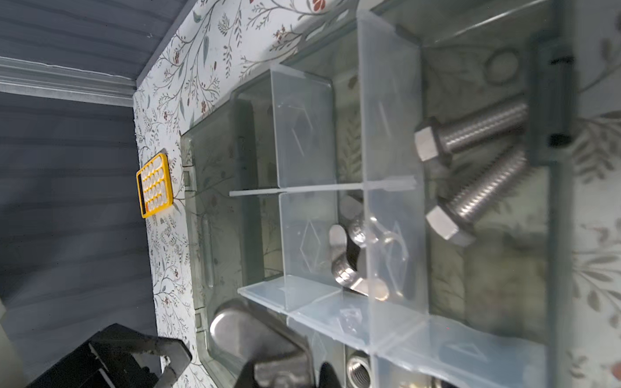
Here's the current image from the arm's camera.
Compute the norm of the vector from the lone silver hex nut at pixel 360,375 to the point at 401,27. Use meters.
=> about 0.201 m
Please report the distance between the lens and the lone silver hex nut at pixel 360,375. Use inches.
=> about 8.0 in
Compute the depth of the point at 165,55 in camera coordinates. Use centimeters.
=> about 45.9 cm
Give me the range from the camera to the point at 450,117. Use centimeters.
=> about 16.5 cm
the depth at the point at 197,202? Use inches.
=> about 16.0 in
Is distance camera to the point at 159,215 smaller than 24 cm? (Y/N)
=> N
